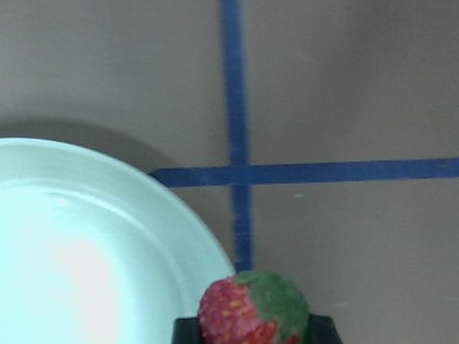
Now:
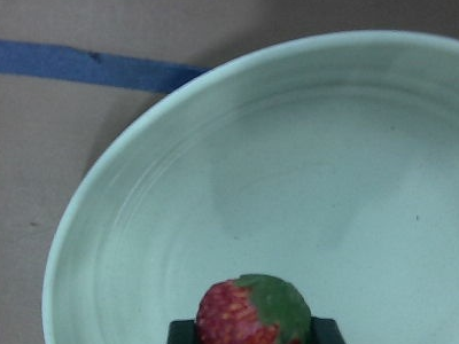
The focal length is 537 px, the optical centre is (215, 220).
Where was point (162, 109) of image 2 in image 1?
out of view
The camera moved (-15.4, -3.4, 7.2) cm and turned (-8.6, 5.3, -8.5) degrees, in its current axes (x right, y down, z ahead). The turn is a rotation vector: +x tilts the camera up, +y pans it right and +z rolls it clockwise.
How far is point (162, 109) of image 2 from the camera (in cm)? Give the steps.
Same point in image 1: out of view, so can't triangulate
Estimated depth ≈ 14.5 cm
